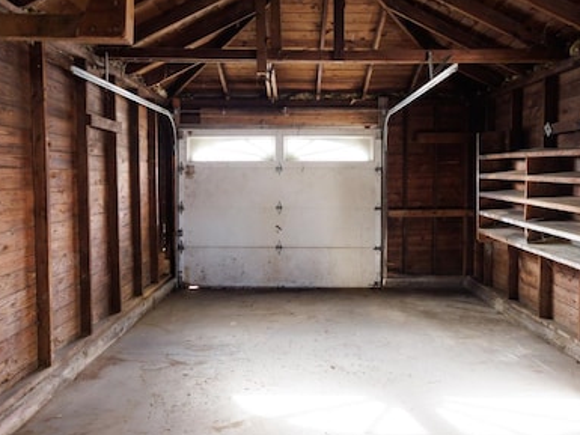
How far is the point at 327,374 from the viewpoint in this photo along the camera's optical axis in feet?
10.8

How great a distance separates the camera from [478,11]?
3500 millimetres

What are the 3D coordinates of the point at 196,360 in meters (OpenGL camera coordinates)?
(-0.74, -1.12, -3.54)

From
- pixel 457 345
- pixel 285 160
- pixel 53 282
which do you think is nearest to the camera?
pixel 53 282

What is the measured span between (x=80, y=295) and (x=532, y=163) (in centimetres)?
391

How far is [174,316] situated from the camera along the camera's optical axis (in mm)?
4659

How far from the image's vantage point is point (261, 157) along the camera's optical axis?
5.76 m

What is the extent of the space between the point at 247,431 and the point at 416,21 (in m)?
3.68

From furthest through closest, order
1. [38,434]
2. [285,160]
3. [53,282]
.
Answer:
[285,160] > [53,282] > [38,434]

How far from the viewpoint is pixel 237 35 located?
4.43 m

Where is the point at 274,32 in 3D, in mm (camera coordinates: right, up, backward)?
(-122, 1507, -3422)

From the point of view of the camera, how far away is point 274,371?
131 inches

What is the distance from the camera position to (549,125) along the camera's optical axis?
400 cm

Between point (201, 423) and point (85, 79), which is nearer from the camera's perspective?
point (201, 423)

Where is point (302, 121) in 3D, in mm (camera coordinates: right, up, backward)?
(159, 1292, -5687)

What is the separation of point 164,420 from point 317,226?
353cm

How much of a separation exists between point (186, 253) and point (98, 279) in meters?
1.96

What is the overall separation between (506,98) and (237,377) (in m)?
4.19

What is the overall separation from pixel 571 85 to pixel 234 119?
377 cm

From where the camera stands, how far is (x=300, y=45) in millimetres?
4698

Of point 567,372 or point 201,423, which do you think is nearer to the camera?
point 201,423

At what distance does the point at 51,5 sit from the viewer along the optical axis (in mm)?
2764

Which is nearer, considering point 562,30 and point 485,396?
point 485,396
